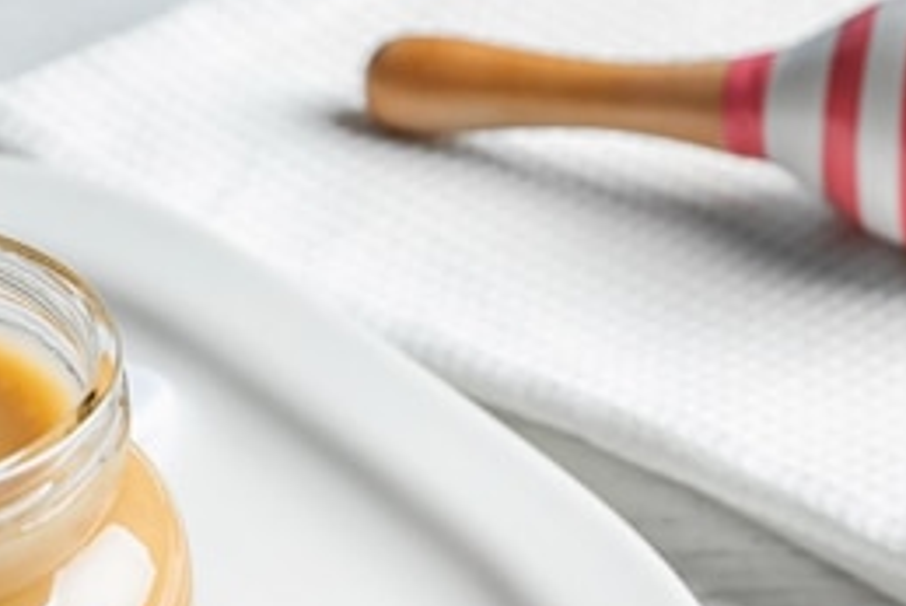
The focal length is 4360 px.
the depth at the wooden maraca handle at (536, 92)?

Approx. 61.4 cm.

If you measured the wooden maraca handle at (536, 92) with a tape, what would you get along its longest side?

Approx. 5.0 cm.

